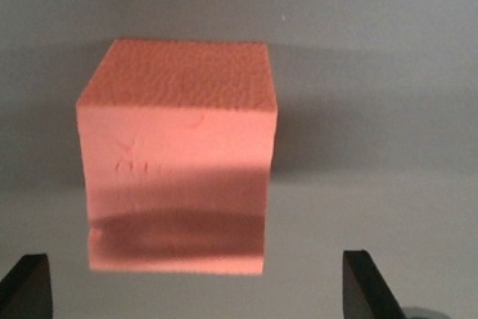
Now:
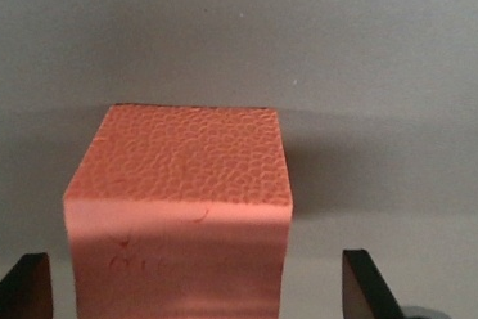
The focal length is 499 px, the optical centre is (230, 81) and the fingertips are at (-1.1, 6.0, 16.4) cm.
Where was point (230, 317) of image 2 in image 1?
[223, 218]
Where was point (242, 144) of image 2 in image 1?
[234, 68]
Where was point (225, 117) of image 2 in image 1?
[219, 48]
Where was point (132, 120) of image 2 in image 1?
[135, 50]
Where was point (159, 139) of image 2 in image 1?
[160, 64]
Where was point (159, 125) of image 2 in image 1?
[160, 54]
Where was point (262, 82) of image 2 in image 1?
[253, 18]
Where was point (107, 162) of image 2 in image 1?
[113, 80]
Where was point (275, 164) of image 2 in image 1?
[263, 83]
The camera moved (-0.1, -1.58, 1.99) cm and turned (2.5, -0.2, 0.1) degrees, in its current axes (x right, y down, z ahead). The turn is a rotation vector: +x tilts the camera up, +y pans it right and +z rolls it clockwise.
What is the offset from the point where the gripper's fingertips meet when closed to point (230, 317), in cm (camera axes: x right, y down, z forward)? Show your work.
Same point in image 1: (223, 218)
Lens distortion: small
With the camera's turn undone = (223, 218) rotated by (-2.5, 0.2, -0.1) degrees = (225, 242)
Parallax in y = 242 − 317 = -75 px
Pixels from centre = 242 − 81 = 161 px
Depth = (focal length × move down − pixels from centre × move ahead) / parallax = (499 × (-1.58) − 161 × 1.99) / (-75) = (-788.42 − 320.39) / (-75) = -1108.81 / (-75) = 14.8 cm
Right of the camera = (x − centre x) × depth / focal length = (230 − 230) × 14.8 / 499 = 0.0 cm
Down from the camera = (y − centre y) × depth / focal length = (317 − 81) × 14.8 / 499 = 7.0 cm
From the fingertips = (right, down, depth) − fingertips = (0.0, 7.0, 14.8) − (-1.1, 6.0, 16.4) = (1.1, 1.0, -1.6) cm
Between the fingers? yes
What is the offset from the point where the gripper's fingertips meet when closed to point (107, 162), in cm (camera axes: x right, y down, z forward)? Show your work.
Same point in image 1: (113, 80)
Lens distortion: small
With the camera's turn undone = (113, 80) rotated by (-2.5, 0.2, -0.1) degrees = (115, 102)
Parallax in y = 102 − 162 = -60 px
Pixels from centre = 102 − 81 = 21 px
Depth = (focal length × move down − pixels from centre × move ahead) / parallax = (499 × (-1.58) − 21 × 1.99) / (-60) = (-788.42 − 41.79) / (-60) = -830.21 / (-60) = 13.8 cm
Right of the camera = (x − centre x) × depth / focal length = (107 − 230) × 13.8 / 499 = -3.4 cm
Down from the camera = (y − centre y) × depth / focal length = (162 − 81) × 13.8 / 499 = 2.2 cm
From the fingertips = (right, down, depth) − fingertips = (-3.4, 2.2, 13.8) − (-1.1, 6.0, 16.4) = (-2.3, -3.8, -2.6) cm
Between the fingers? no
